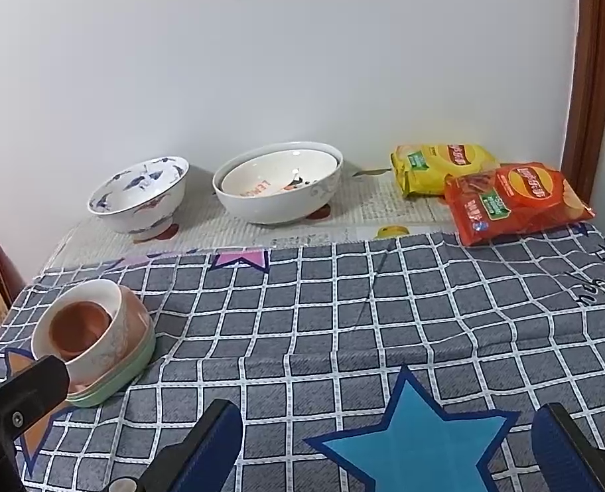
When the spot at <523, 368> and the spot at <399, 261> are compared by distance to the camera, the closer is the spot at <523, 368>.
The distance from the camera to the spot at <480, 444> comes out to 27.1 centimeters.
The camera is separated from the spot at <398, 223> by 55.2 centimeters.
